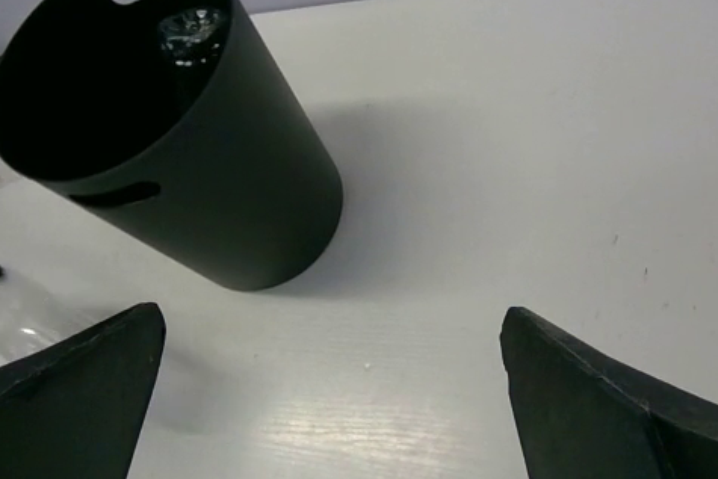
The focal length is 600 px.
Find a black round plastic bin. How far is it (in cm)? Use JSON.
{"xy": [151, 109], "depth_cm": 53.3}
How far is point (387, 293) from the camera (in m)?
0.53
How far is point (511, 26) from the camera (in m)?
0.60
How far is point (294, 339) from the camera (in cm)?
54.5
